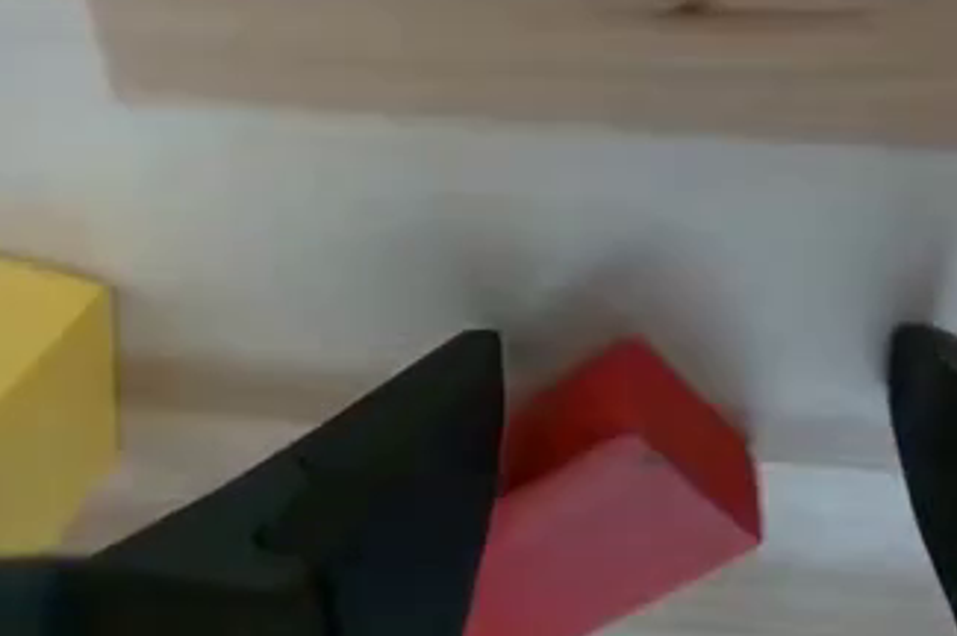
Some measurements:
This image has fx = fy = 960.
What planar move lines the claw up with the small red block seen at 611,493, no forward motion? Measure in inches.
0.4 in left / 0.3 in down.
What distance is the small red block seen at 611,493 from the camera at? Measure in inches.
Around 4.0 in.
